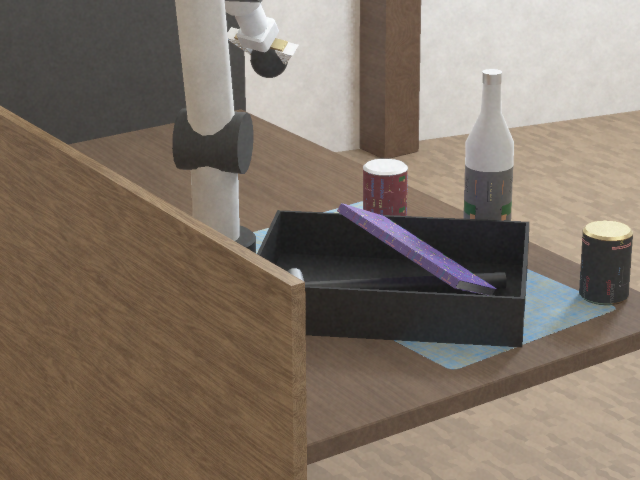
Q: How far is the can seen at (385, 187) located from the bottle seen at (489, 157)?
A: Approximately 21 cm
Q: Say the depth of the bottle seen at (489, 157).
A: Approximately 252 cm
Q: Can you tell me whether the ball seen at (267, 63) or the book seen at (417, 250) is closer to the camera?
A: The book
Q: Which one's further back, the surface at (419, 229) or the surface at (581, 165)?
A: The surface at (581, 165)
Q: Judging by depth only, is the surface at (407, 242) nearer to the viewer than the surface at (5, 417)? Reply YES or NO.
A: YES
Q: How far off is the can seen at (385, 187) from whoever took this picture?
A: Approximately 266 cm
